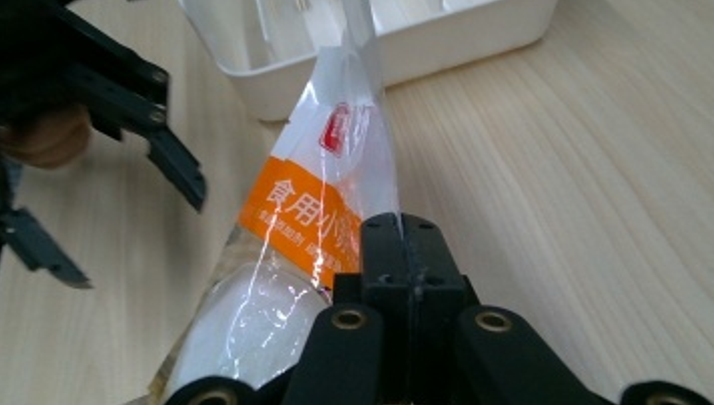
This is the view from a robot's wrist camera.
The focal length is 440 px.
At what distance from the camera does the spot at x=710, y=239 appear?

Approx. 0.205 m.

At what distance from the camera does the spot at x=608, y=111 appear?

Approx. 0.260 m.

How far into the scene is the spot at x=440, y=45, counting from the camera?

Approx. 0.275 m.

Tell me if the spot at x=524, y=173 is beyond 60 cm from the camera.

No.

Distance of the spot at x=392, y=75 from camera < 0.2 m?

No.

